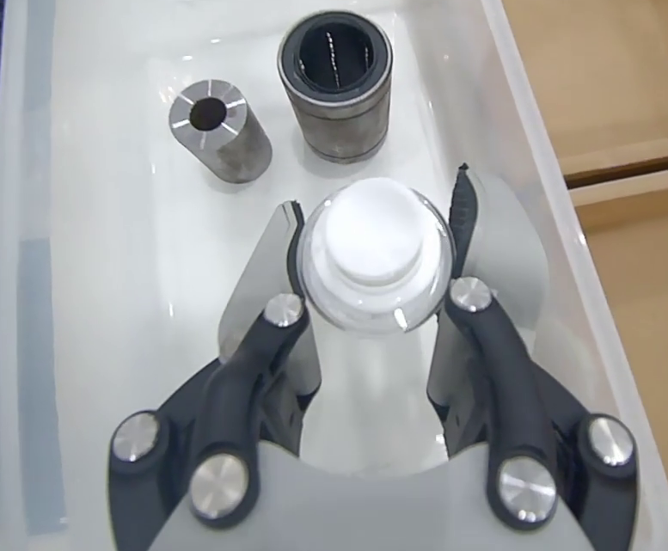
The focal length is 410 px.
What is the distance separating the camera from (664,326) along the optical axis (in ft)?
0.675

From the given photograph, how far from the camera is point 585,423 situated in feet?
0.233

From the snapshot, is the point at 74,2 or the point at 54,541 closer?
the point at 54,541

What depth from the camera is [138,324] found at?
242mm

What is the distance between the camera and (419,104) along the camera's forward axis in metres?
0.238

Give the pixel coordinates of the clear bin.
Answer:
(487, 27)

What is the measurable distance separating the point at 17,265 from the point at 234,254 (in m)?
0.107

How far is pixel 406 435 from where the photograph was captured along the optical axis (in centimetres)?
22.1

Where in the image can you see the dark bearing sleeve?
(335, 89)

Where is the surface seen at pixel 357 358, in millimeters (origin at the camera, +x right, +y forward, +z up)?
(11, 228, -43)

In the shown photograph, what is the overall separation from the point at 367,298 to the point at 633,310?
0.623ft

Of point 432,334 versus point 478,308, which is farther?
point 432,334

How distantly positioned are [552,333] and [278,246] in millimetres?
106

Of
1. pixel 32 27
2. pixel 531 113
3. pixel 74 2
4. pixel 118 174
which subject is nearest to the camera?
pixel 531 113

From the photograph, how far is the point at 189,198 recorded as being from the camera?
248mm

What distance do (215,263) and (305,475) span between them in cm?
19.1

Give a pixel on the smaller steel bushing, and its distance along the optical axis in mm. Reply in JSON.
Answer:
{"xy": [219, 131], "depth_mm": 196}

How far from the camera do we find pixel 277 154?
246 mm

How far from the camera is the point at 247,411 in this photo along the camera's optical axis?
76 mm

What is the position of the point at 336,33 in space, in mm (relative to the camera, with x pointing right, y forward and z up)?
(-1, 179, 112)
